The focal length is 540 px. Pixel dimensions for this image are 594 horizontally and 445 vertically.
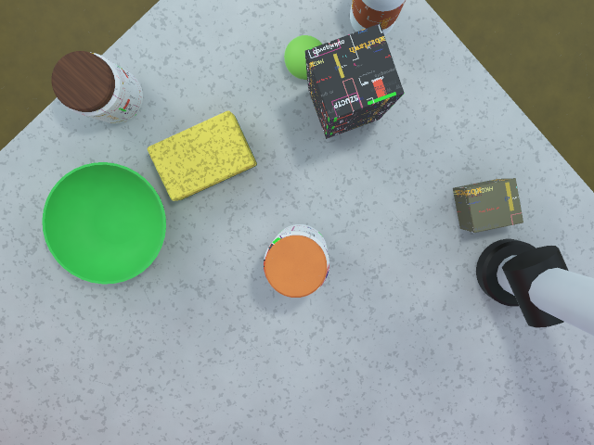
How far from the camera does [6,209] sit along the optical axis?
0.739 metres

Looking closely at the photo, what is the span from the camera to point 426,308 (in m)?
0.729

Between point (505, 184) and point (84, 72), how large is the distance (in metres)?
0.504

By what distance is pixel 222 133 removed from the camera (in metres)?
0.683

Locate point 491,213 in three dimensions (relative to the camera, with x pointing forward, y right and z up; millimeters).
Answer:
(650, 239, 11)

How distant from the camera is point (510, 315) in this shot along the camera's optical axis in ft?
2.380

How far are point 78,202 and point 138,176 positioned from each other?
0.101 metres

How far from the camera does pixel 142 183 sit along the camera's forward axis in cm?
70.4

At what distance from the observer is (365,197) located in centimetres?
72.1

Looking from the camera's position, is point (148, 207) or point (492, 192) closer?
point (492, 192)

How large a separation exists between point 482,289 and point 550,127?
1.086 metres

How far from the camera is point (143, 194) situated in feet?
2.359

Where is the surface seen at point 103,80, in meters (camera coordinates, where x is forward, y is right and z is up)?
(0.615, -0.214, 0.158)

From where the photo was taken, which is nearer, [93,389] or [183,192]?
[183,192]

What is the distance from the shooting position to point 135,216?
28.74 inches

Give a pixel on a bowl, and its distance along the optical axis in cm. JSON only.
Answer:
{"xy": [104, 222], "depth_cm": 73.2}

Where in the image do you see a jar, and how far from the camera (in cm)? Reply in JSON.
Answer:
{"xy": [297, 261], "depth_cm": 58.8}

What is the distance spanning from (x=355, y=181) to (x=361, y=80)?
0.749 feet

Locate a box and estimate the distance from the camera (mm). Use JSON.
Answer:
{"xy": [352, 81], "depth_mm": 507}
